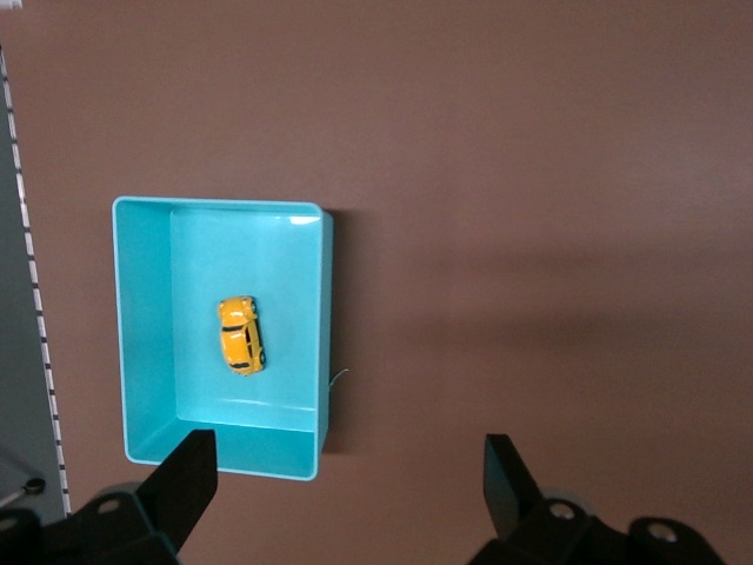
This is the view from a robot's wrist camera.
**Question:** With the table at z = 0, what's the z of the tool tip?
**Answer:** The drop is 43.7 centimetres.

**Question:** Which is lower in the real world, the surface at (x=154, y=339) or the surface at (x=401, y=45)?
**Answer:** It's the surface at (x=401, y=45).

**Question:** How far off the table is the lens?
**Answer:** It's 58.9 centimetres up.

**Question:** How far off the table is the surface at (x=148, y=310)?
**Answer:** Its height is 4.5 centimetres.

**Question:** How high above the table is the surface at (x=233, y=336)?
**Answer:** It's 3.3 centimetres up.

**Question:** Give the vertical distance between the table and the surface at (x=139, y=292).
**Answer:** It's 5.9 centimetres up.

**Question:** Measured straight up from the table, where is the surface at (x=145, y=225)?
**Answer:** Its height is 4.5 centimetres.

